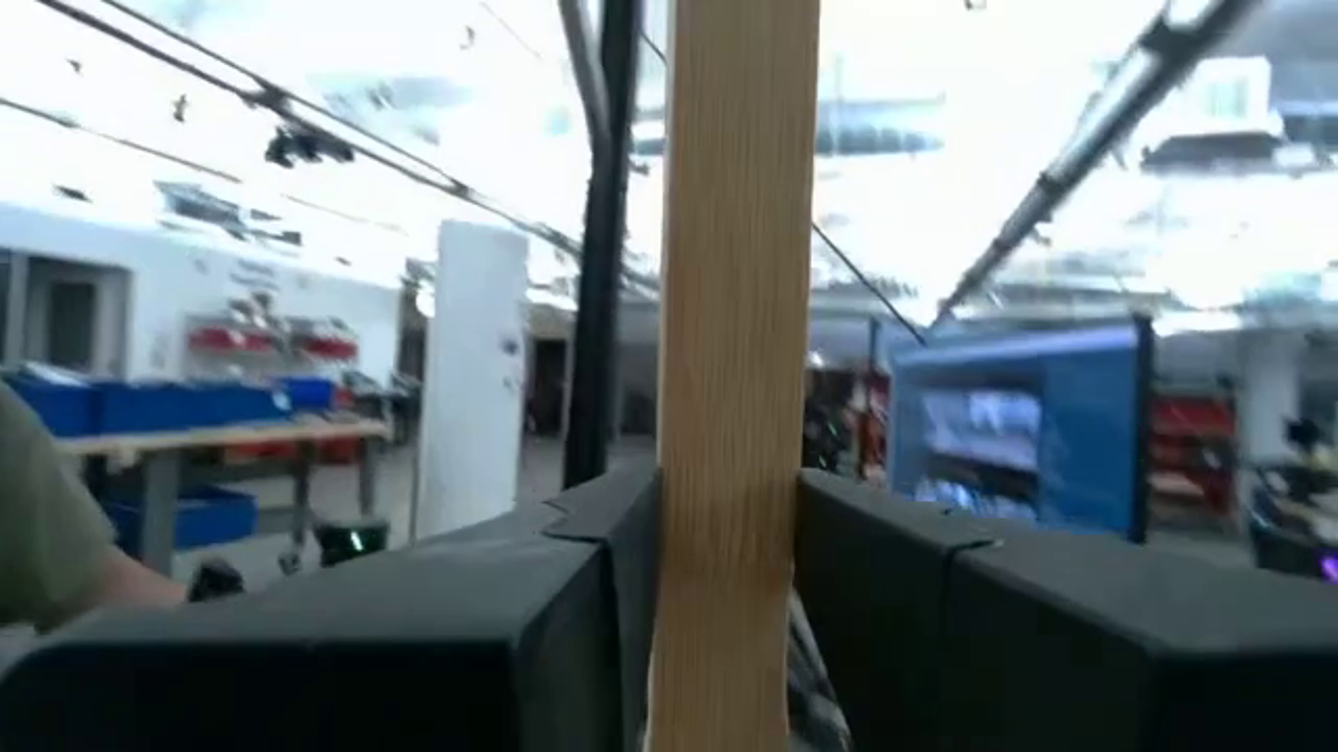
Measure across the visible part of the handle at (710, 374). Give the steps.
Actual size ~ 2.1 cm
Edge pixels: (659, 372), (801, 378)
Size in the image = sqrt((801 - 659)**2 + (378 - 372)**2) = 142 px
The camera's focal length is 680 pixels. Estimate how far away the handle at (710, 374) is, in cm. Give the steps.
Depth = focal length * actual size / size in the image = 680 * 2.1 / 142 = 10.1 cm
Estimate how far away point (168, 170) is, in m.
4.386
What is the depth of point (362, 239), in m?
4.732
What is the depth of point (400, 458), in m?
4.702
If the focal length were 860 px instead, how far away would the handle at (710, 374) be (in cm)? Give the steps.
Depth = focal length * actual size / size in the image = 860 * 2.1 / 142 = 12.7 cm
